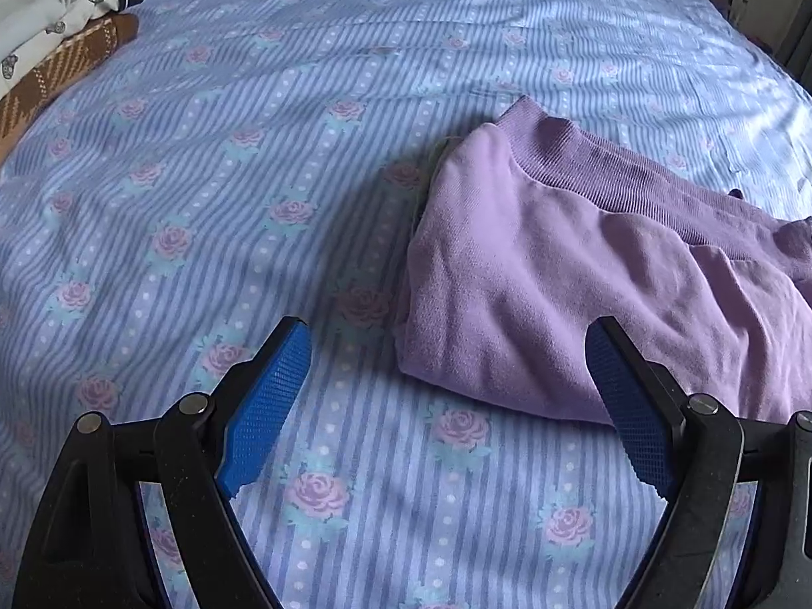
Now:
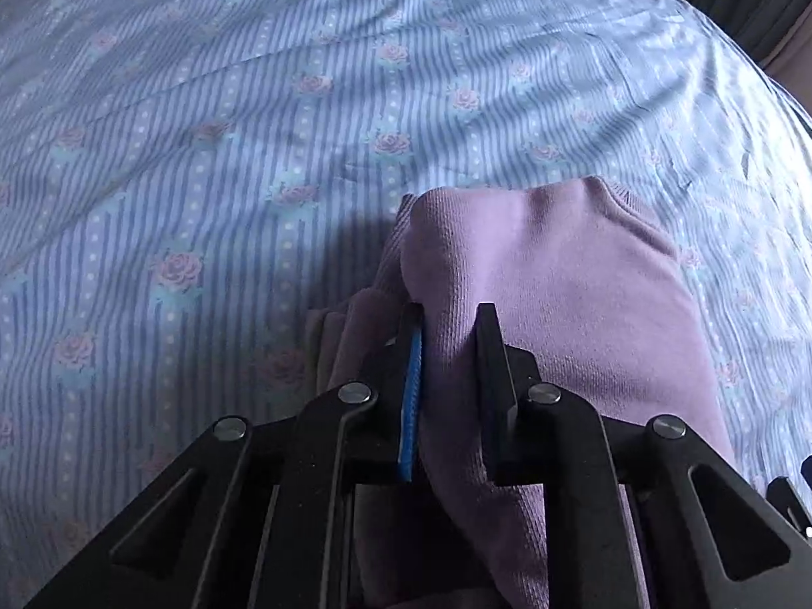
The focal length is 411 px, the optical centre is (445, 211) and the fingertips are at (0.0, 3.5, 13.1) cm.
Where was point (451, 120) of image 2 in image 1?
[550, 83]
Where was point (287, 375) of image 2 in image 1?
[404, 180]
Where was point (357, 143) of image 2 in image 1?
[482, 80]
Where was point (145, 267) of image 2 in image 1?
[321, 103]
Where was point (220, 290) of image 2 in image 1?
[372, 126]
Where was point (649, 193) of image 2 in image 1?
[700, 164]
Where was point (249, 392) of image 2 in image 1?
[373, 182]
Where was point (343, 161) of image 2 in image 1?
[471, 86]
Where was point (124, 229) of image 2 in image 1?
[310, 82]
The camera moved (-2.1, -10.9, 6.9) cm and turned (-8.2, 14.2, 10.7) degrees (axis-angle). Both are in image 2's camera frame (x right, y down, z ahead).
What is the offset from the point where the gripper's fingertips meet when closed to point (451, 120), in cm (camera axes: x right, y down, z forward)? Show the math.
In image 1: (550, 83)
Lens distortion: too large to triangulate
Depth ≈ 25.6 cm
Right of the camera = (x - centre x) × depth / focal length = (451 - 445) × 25.6 / 411 = 0.4 cm
Down from the camera = (y - centre y) × depth / focal length = (120 - 211) × 25.6 / 411 = -5.7 cm
From the fingertips = (right, down, depth) - fingertips = (0.4, -5.7, 25.6) - (0.0, 3.5, 13.1) = (0.4, -9.2, 12.5) cm
If I closed now, would that point be between the fingertips? no
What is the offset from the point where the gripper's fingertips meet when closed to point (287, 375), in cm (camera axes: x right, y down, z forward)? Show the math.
In image 1: (404, 180)
Lens distortion: too large to triangulate
Depth ≈ 14.8 cm
Right of the camera ≈ -6.4 cm
Down from the camera ≈ 6.7 cm
From the fingertips = (right, down, depth) - fingertips = (-6.4, 6.7, 14.8) - (0.0, 3.5, 13.1) = (-6.4, 3.2, 1.7) cm
If I closed now, would that point be between the fingertips? no
